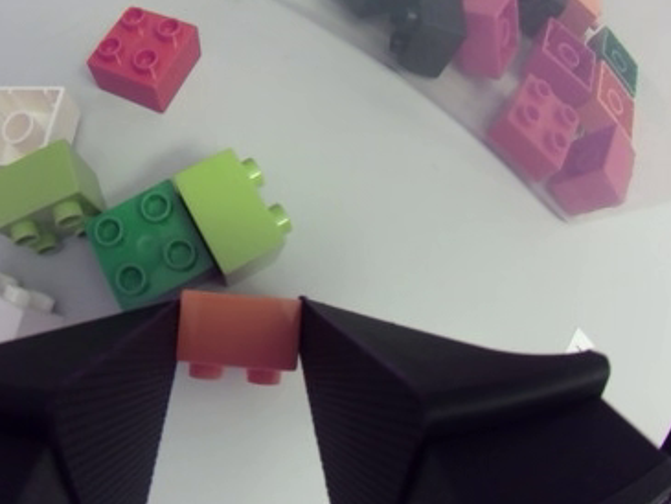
how far is pixel (331, 153) from the orange brick at (238, 332) in real life approximately 8.0 cm
what is distance of the dark green brick at (149, 245) to the camera approximately 11.3 cm
Now determine: the orange brick at (238, 332) or pixel (331, 153), which is farther from the camera? pixel (331, 153)
distance from camera to pixel (454, 171)? approximately 16.3 cm
Of pixel (282, 357) and pixel (341, 175), is the latter farther from the camera? Yes or no? yes
i need the depth for pixel (546, 35) approximately 10.0 cm
